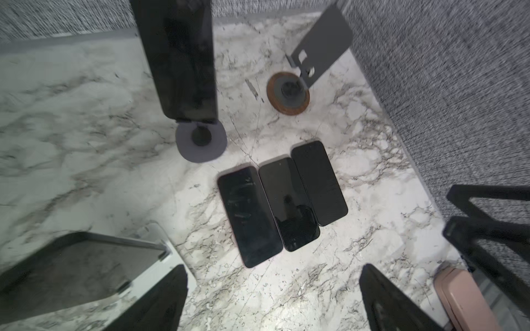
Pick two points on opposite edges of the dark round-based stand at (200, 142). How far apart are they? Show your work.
Real size: about 8.3 cm
Edges: (176, 143), (227, 141)
Apparent size = sqrt((227 - 176)^2 + (143 - 141)^2) = 51 px
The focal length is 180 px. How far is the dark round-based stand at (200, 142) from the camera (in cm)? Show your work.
Distance from the camera = focal length * real size / apparent size = 180 * 8.3 / 51 = 29.3 cm
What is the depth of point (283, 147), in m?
0.357
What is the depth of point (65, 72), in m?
0.291
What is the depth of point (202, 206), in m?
0.296
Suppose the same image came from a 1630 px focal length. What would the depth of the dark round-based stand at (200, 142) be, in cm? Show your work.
Distance from the camera = focal length * real size / apparent size = 1630 * 8.3 / 51 = 265.3 cm
